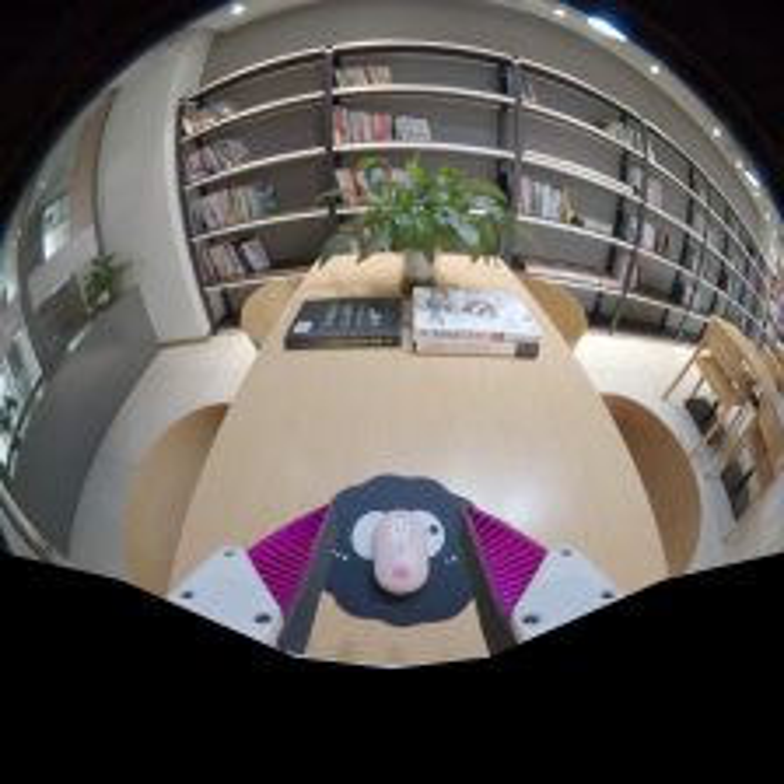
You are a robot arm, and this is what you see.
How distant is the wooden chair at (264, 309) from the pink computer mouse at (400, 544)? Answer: 35.2 inches.
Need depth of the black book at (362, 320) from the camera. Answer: 25.7 inches.
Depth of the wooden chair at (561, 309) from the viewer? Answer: 35.0 inches.
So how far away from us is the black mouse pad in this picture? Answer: 11.7 inches.
